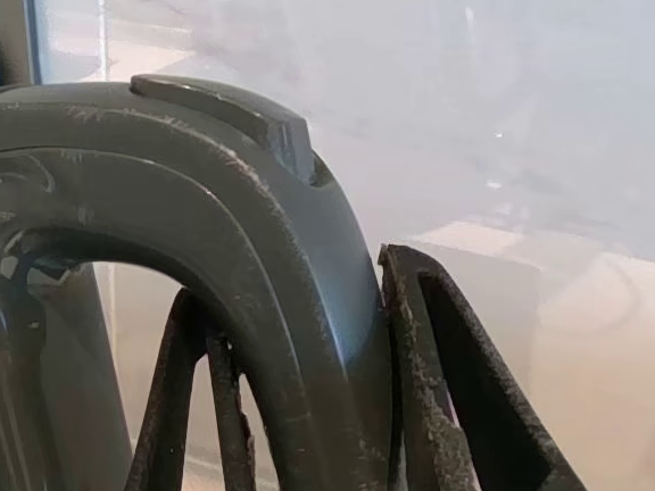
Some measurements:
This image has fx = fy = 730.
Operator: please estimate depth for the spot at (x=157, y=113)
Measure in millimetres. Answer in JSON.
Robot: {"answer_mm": 111}
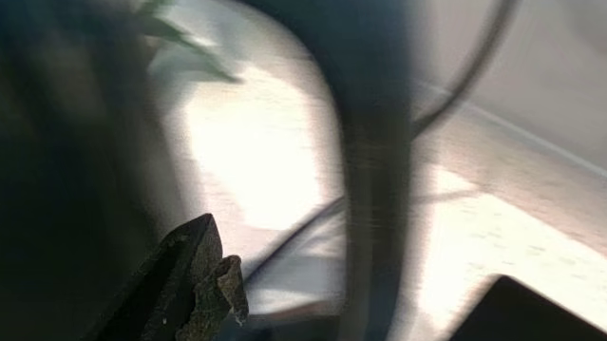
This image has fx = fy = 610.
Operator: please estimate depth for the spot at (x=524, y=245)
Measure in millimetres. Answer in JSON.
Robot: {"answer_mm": 328}
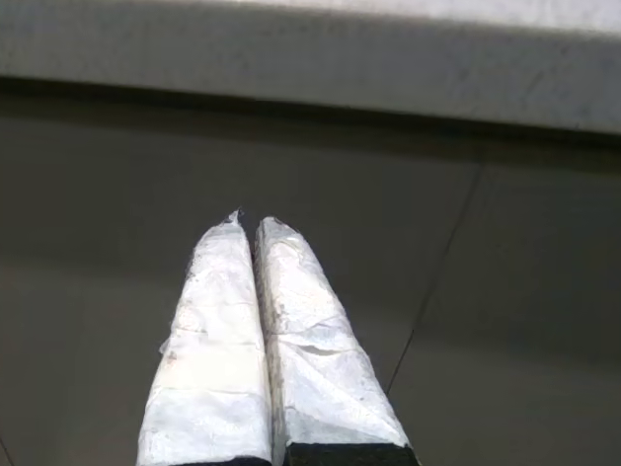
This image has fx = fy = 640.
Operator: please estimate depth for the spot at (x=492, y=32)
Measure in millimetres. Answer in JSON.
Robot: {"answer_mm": 242}
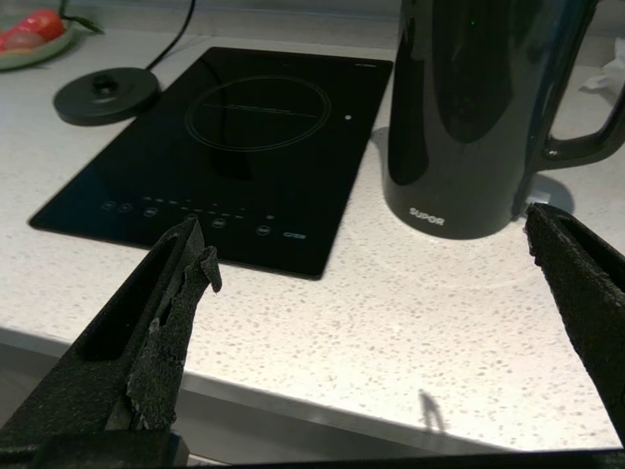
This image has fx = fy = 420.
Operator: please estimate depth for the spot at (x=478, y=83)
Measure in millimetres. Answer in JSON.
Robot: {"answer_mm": 292}
